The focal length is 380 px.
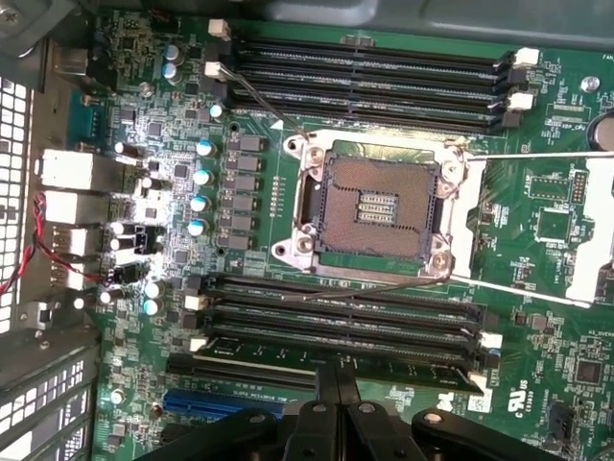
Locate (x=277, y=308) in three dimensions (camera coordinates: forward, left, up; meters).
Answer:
(0.201, 0.015, -0.039)

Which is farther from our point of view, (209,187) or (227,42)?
(209,187)

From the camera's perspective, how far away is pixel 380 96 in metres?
0.19

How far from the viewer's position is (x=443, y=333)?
0.643 feet

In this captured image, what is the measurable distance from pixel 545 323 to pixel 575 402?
0.05 metres

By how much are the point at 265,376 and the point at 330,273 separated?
6.5 centimetres

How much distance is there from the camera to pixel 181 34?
0.20 meters

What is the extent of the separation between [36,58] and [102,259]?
10.2 centimetres

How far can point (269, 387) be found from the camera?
206 mm

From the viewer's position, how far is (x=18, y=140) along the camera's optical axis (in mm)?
167

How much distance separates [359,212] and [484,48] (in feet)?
0.34

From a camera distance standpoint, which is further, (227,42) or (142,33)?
(142,33)

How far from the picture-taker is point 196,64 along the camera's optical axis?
0.661ft

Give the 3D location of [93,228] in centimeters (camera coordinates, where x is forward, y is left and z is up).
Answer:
(20.3, 11.5, 0.4)

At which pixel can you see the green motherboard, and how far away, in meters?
[548, 318], 0.197 meters

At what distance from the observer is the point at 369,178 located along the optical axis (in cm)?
19.7

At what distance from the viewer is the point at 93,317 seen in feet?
0.69
